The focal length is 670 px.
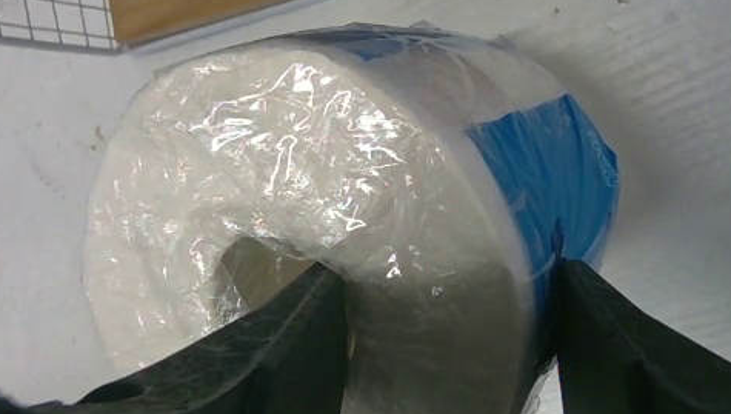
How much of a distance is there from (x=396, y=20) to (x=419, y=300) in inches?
6.39

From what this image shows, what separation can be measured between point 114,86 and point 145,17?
49 millimetres

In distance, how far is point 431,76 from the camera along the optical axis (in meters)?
0.129

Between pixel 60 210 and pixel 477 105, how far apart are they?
0.975ft

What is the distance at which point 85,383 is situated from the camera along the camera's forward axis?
0.376 m

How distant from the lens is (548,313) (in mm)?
123

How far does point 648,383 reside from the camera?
7.4 centimetres

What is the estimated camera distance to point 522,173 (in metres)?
0.124

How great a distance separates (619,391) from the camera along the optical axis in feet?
0.270

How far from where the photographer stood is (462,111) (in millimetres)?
123

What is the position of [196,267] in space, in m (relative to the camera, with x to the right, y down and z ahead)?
(-0.034, 0.012, 0.145)

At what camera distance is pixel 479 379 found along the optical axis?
4.66 inches

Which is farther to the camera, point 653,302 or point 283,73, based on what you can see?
point 653,302

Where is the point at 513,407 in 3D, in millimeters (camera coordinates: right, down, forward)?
(27, 36, 117)

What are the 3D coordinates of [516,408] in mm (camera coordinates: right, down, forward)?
(27, 36, 118)

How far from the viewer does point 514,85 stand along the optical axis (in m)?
0.154

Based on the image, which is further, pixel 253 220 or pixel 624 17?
pixel 624 17

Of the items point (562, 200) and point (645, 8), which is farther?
point (645, 8)

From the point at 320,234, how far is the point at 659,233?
0.138 m

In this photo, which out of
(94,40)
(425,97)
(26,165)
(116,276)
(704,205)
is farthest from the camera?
(26,165)

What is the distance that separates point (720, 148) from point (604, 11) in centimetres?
6.0

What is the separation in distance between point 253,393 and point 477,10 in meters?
0.191

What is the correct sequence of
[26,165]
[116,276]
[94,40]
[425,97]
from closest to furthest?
[425,97] < [116,276] < [94,40] < [26,165]
